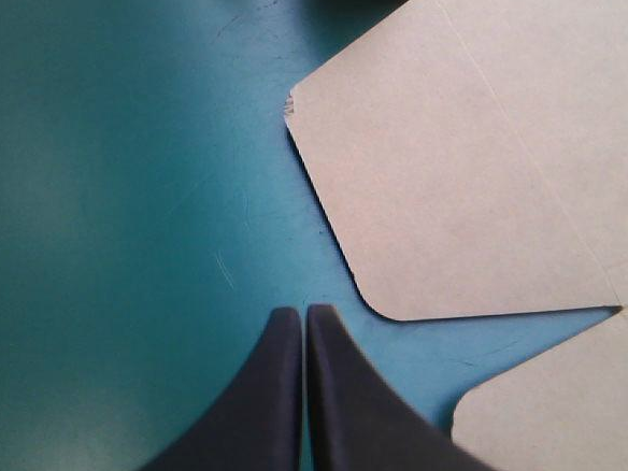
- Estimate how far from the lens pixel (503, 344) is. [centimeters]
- 22 centimeters
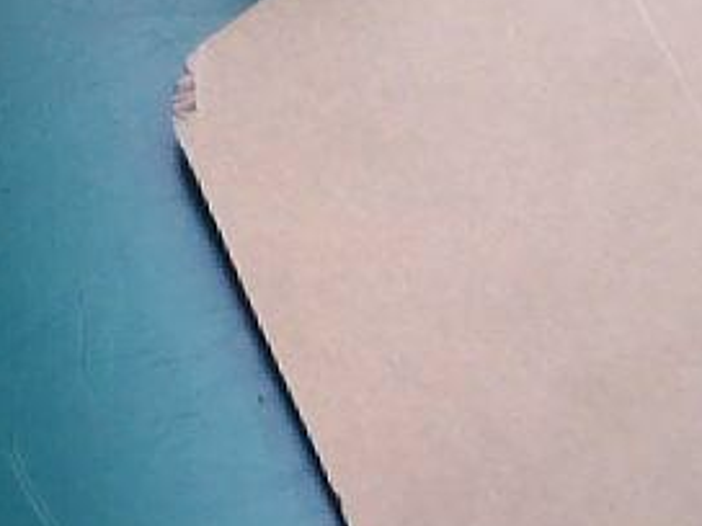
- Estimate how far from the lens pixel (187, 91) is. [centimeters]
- 26 centimeters
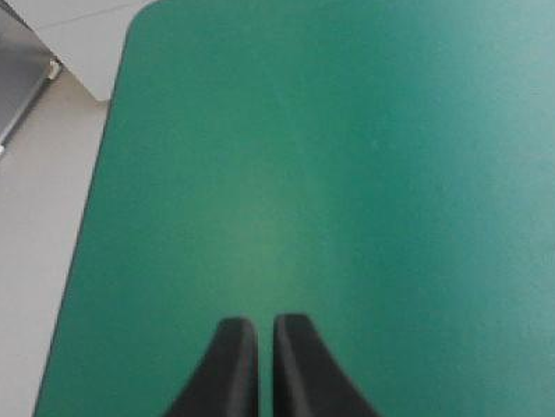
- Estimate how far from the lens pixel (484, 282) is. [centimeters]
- 36 centimeters
